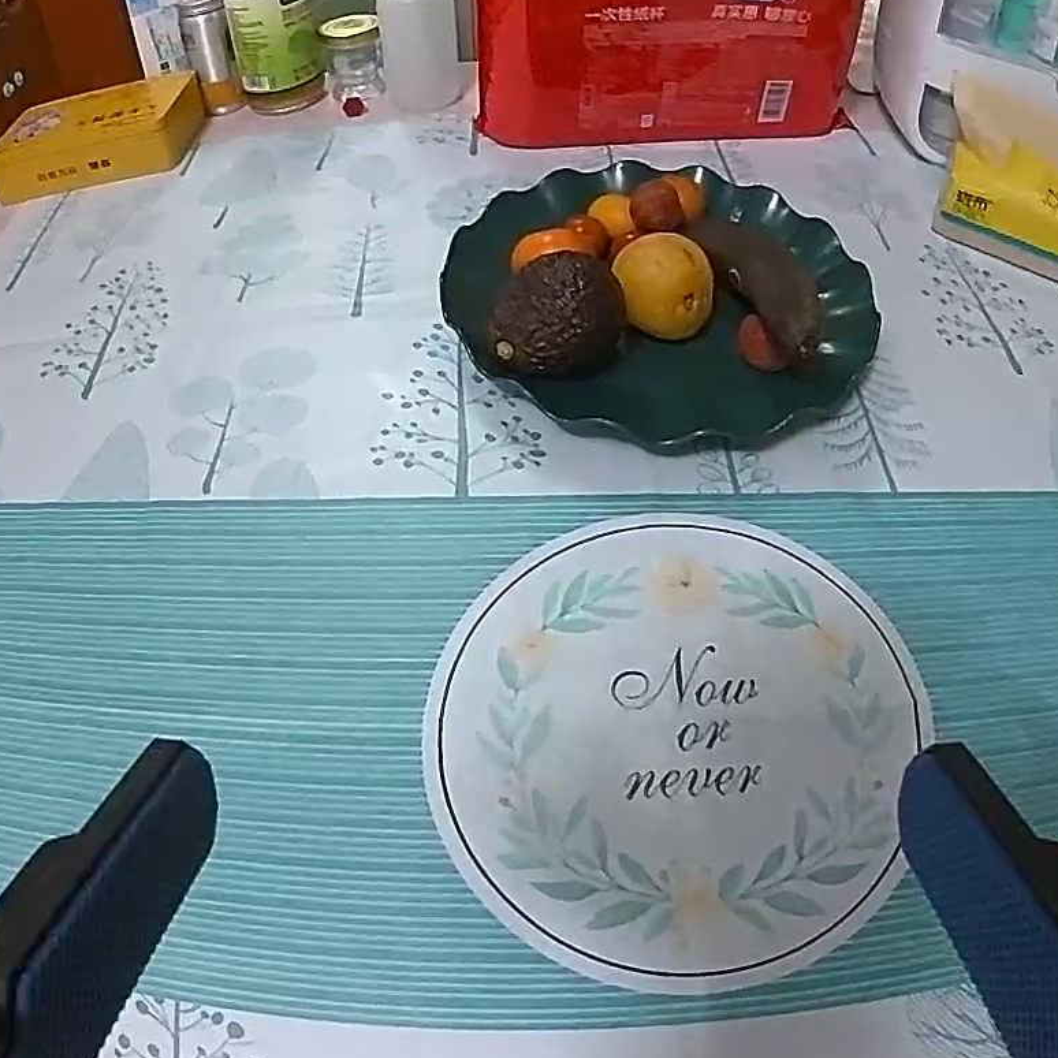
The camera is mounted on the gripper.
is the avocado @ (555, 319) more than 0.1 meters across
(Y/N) N
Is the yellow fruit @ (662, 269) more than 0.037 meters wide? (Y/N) Y
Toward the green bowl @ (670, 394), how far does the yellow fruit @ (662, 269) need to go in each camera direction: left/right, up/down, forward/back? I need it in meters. 0.01 meters right; 0.06 meters down; 0.02 meters forward
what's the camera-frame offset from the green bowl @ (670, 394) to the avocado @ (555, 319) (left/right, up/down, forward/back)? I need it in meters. 0.06 meters left; 0.03 meters up; 0.03 meters back
